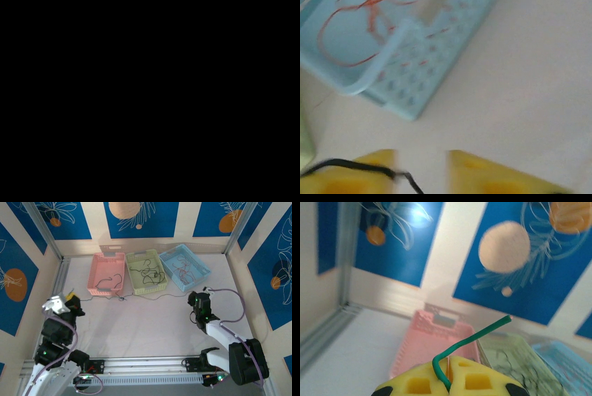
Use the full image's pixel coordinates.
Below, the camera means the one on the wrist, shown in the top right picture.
Robot self-check: advance 0.2 m in gripper direction; still short of the blue basket at (434, 65)? True or false?
Answer:
False
is it lined up with the blue basket at (434, 65) within 0.01 m or not
True or false?
Answer:
False
